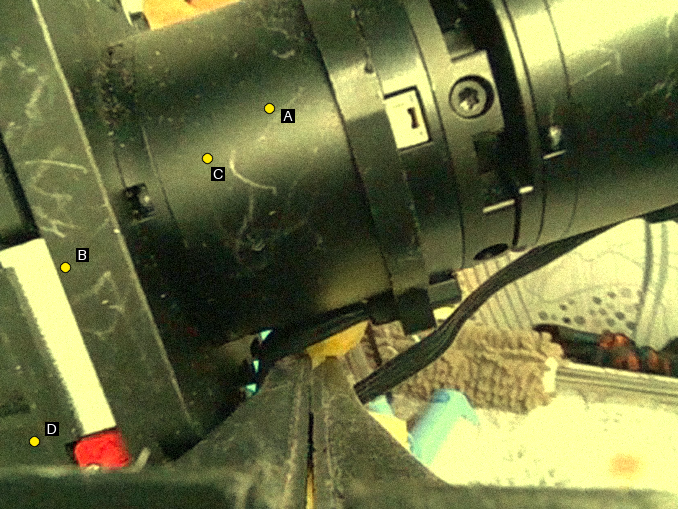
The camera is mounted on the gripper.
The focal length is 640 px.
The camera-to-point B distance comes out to 0.09m.
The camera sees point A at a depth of 0.10m.
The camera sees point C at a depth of 0.10m.
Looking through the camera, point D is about 0.11m away.
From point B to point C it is 0.03m.
